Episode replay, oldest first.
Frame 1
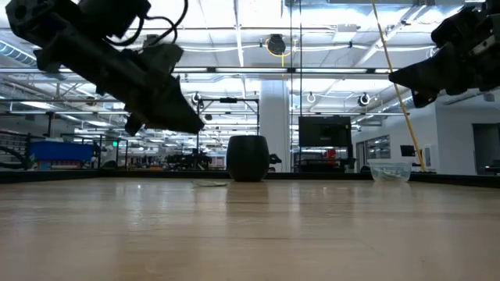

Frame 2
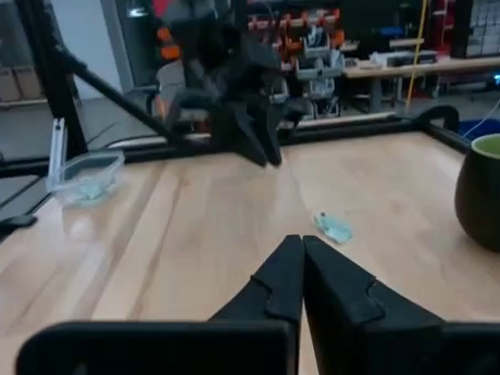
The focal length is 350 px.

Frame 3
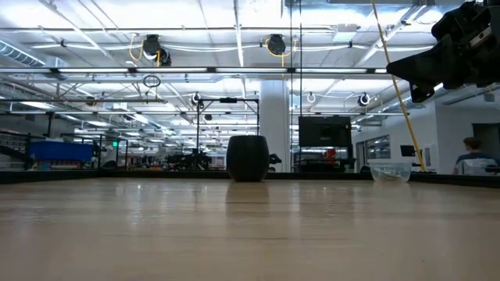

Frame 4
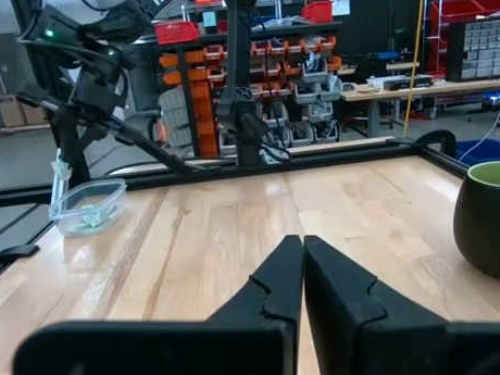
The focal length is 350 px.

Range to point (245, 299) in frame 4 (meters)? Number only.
0.066
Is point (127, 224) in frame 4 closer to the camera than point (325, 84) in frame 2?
yes
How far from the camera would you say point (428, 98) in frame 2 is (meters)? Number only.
3.385
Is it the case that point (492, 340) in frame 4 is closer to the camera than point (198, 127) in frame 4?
yes
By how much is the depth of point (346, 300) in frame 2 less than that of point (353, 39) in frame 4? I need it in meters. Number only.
3.425
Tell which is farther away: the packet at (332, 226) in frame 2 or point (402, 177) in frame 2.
point (402, 177) in frame 2
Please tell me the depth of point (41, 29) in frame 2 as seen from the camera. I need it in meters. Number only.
0.625
